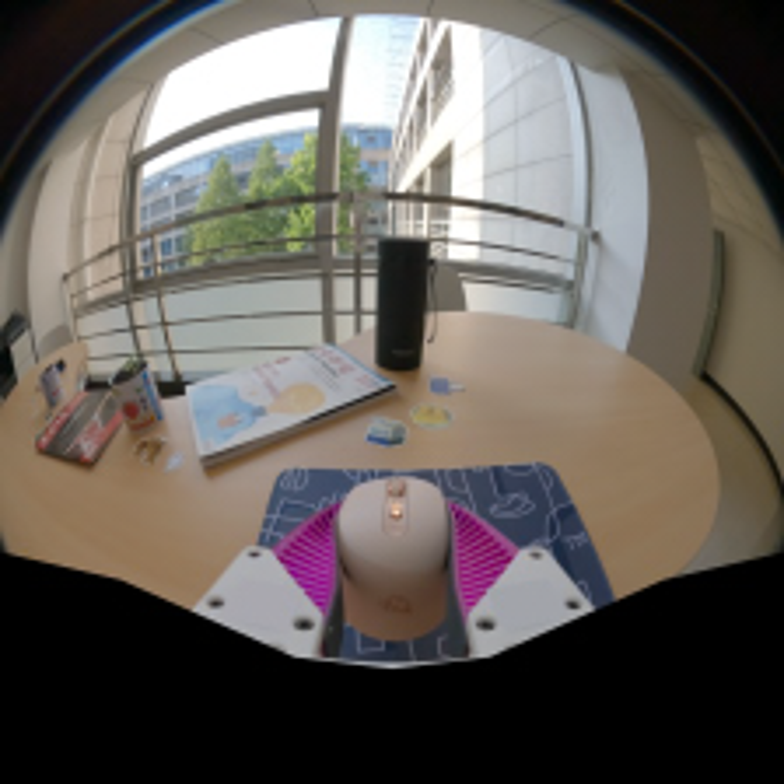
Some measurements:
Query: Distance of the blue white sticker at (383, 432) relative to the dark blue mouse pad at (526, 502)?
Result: 19.2 centimeters
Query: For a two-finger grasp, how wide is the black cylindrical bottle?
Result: 7.6 centimeters
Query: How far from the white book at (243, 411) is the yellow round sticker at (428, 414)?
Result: 25.8 centimeters
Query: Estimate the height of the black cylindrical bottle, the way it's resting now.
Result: 20.9 centimeters
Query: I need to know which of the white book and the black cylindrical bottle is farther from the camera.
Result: the black cylindrical bottle
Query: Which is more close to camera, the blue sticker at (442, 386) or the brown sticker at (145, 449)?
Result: the brown sticker
